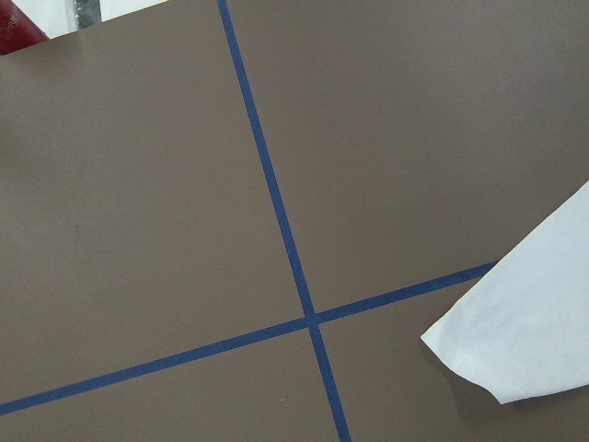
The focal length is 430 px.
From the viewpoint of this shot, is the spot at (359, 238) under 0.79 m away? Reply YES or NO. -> YES
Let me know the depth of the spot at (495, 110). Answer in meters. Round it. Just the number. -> 0.43
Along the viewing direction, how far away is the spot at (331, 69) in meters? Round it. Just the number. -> 0.46
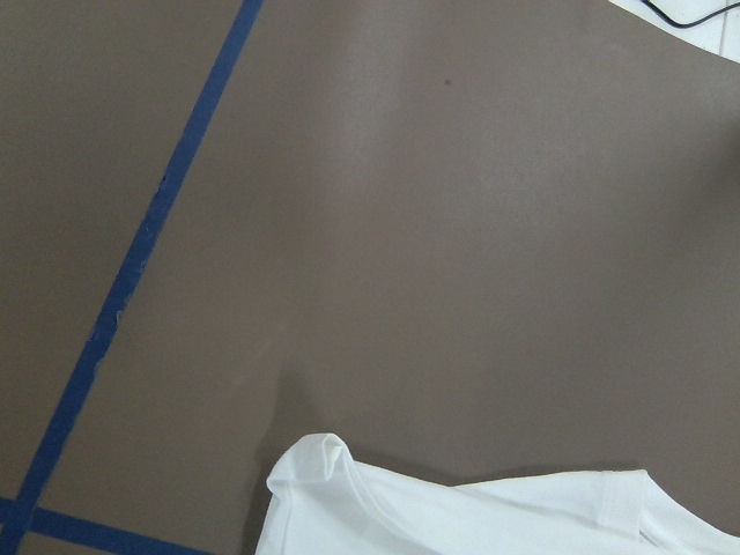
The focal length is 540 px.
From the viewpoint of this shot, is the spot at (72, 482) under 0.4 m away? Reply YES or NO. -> YES
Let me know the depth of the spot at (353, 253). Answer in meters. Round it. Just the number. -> 0.29
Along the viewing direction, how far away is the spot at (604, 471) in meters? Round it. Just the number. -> 0.30
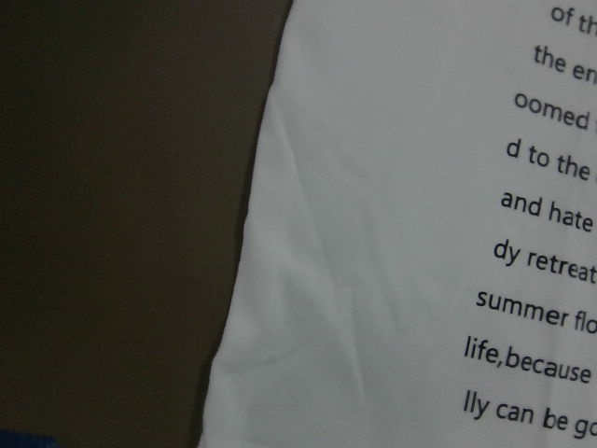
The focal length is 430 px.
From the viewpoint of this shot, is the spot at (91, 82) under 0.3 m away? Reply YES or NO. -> YES
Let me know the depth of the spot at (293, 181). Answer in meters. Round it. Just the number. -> 0.17
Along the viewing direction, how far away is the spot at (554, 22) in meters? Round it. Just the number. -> 0.19
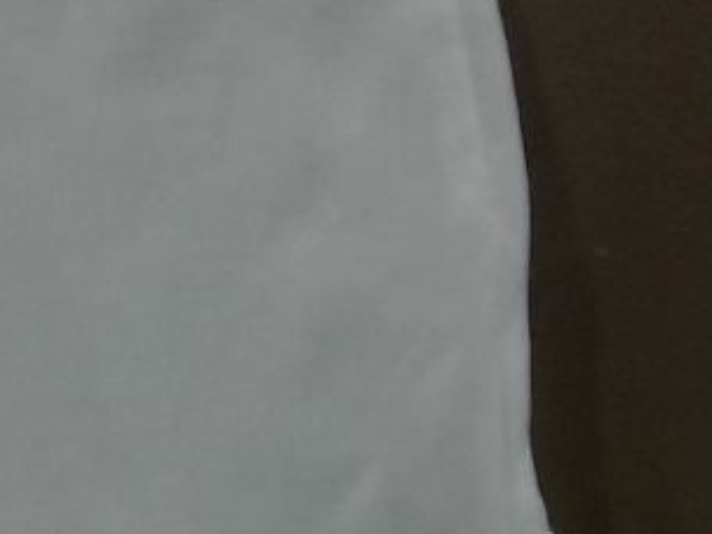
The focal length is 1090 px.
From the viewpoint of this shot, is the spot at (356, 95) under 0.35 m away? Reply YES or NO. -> YES
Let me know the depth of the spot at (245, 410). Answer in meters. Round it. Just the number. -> 0.15
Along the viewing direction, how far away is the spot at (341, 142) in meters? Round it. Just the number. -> 0.14
